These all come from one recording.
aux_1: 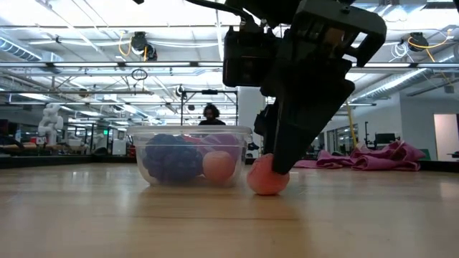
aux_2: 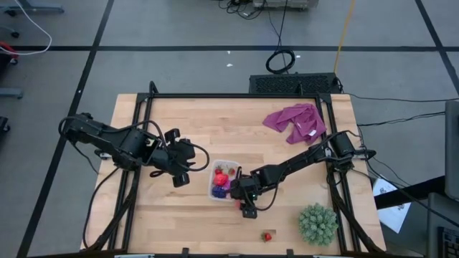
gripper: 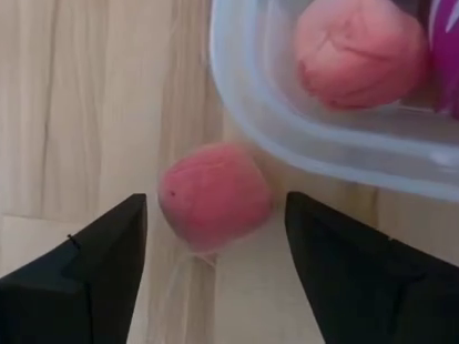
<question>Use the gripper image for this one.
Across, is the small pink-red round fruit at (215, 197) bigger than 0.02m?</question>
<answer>Yes</answer>
